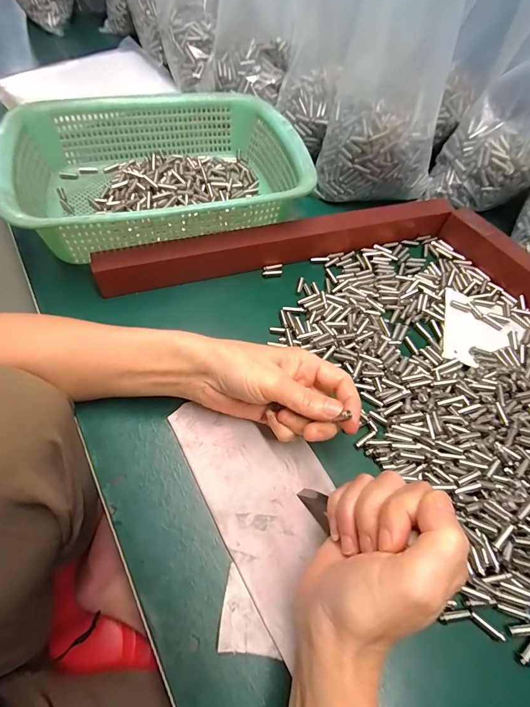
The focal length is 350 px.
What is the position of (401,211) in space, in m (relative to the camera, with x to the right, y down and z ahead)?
(0.154, -0.163, 0.398)

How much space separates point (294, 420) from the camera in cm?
25.2

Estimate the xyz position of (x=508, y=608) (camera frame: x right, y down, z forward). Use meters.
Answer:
(0.158, 0.165, 0.240)

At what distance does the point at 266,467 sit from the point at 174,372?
0.334 ft

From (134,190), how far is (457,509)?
44.0 centimetres

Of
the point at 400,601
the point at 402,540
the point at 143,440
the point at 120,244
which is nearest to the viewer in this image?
the point at 400,601

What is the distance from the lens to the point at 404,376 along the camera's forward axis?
0.315 m

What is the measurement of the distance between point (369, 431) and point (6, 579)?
0.262m

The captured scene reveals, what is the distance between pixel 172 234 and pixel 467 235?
329 millimetres

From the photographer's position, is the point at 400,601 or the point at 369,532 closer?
the point at 400,601

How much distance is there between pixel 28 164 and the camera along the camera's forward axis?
0.358 m

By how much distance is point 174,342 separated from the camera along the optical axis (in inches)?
9.92

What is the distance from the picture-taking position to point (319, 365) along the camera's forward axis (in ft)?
0.849

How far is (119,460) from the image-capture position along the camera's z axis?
26.8 cm

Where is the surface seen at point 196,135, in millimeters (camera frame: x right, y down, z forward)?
(-92, -288, 451)

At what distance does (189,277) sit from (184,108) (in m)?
0.234

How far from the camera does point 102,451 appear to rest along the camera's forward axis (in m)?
0.269

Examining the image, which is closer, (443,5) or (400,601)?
(400,601)

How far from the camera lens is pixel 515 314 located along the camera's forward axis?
36.8 centimetres

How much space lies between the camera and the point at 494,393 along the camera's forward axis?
0.316 meters

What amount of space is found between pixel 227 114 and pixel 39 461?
0.447 meters

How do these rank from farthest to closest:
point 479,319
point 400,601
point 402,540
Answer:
point 479,319 → point 402,540 → point 400,601

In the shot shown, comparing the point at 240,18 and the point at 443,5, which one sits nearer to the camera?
the point at 443,5
